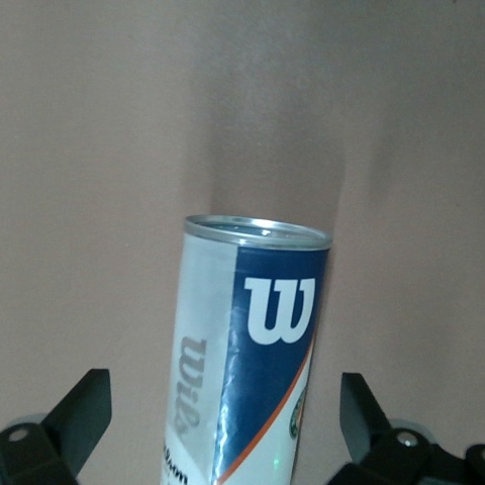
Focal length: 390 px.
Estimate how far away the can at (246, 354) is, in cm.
19.1
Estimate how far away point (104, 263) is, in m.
0.25
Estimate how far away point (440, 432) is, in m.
0.24
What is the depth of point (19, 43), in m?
0.24
